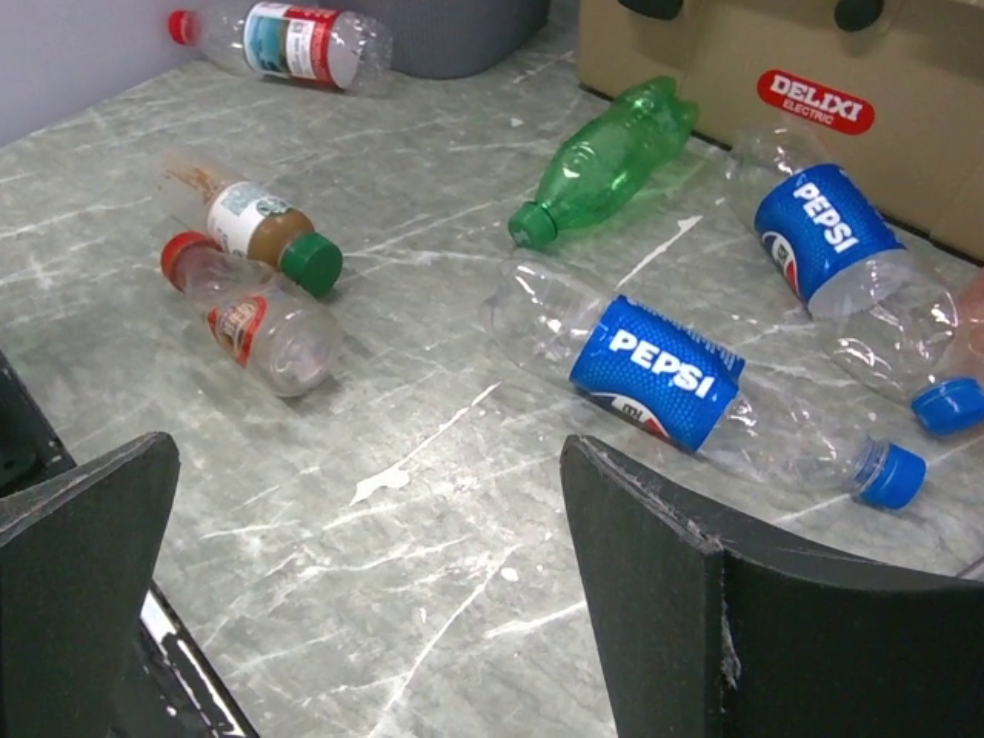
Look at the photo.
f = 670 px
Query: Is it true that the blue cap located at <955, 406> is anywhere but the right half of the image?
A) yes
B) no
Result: B)
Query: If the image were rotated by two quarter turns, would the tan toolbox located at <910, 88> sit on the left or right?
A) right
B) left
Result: B)
